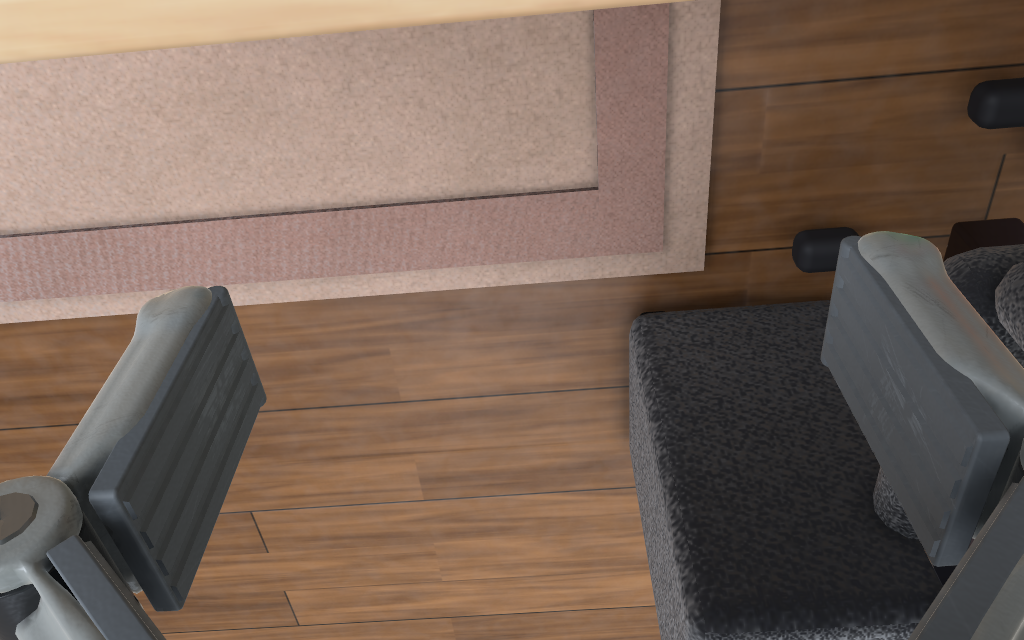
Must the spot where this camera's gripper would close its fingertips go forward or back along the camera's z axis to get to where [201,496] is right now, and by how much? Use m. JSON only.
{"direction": "back", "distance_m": 0.020}

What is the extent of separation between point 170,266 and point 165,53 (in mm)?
352

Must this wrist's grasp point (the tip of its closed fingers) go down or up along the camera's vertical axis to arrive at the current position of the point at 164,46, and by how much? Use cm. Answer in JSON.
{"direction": "up", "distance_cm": 14.3}

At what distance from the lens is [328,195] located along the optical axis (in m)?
1.262

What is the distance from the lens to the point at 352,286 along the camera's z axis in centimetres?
136.4

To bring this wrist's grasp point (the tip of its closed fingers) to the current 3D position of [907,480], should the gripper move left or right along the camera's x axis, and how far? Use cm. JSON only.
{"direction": "right", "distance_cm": 5.0}

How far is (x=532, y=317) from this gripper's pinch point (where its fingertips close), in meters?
1.291

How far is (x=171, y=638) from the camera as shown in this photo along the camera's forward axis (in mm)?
2011

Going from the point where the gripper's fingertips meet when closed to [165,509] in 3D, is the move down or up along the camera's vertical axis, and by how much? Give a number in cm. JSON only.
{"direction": "down", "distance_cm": 2.5}

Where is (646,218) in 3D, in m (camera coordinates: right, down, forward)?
(0.210, -0.159, 1.278)

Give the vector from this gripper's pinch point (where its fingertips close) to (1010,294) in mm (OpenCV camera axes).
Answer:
(430, -22, 575)

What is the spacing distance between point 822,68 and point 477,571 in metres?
1.270

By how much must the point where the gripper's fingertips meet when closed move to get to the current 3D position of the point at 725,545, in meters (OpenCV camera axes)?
(0.259, 0.277, 0.868)

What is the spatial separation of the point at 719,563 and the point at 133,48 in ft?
2.744

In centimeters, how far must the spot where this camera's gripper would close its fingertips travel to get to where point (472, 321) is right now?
129.7

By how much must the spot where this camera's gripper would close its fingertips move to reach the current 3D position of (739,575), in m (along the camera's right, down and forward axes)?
(0.266, 0.303, 0.832)

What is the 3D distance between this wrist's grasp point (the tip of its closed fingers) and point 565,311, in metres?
1.287

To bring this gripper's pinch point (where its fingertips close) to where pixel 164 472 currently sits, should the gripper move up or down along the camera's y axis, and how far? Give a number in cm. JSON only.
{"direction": "down", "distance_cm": 2.0}

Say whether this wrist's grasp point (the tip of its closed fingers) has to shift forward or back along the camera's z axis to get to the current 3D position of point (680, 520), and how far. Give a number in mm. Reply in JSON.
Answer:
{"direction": "forward", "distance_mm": 913}

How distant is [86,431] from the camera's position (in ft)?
0.347
